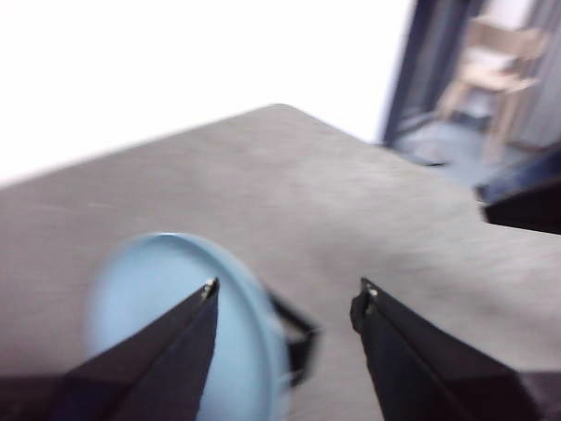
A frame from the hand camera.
what depth is the pale blue plate seen at (157, 301) at
(in inches) ~15.1 inches
Depth reading at the point at (162, 400)? (in inches) ~3.5 inches
What's the depth to the rack handle seen at (299, 339)? (in inches) ~16.7 inches
How far back from the lens is the point at (477, 235)? (in inches) ~28.3 inches
Depth of the point at (231, 226) from the viewer? (in inches) ~25.2 inches
If I drew a straight line from the point at (231, 226) to the pale blue plate seen at (157, 301), how long would it be? (in inches) ~10.4 inches
How far is the point at (518, 218) from where the picture was taken? (in inches) ~7.8 inches
